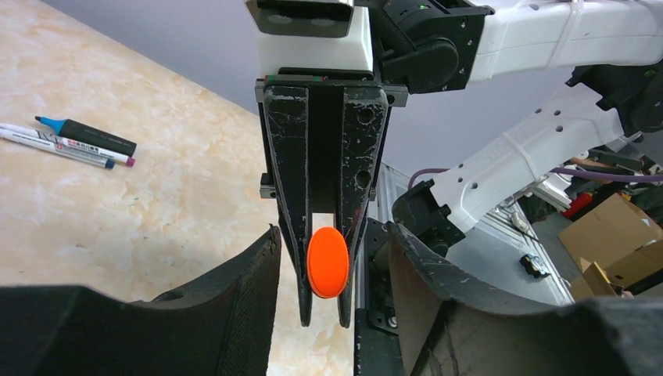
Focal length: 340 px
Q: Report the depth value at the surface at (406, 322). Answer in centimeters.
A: The surface at (406, 322) sits about 10 centimeters away.
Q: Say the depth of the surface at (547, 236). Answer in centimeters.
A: 326 centimeters or so.
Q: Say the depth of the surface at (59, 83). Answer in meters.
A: Estimated at 0.43 meters.
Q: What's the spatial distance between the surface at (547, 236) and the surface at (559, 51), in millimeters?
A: Straight line: 3570 millimeters.
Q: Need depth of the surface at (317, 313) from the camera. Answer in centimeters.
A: 40 centimeters or so.
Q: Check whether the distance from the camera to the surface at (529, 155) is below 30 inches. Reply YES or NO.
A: YES
